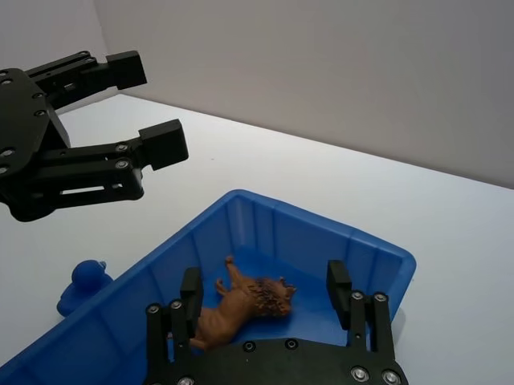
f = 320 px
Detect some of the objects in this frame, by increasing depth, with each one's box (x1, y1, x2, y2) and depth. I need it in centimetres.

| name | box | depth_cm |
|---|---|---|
| blue plastic bin | [0, 190, 416, 385] | 22.9 |
| brown lion figurine | [190, 256, 296, 351] | 26.0 |
| blue rubber duck | [57, 260, 112, 317] | 28.3 |

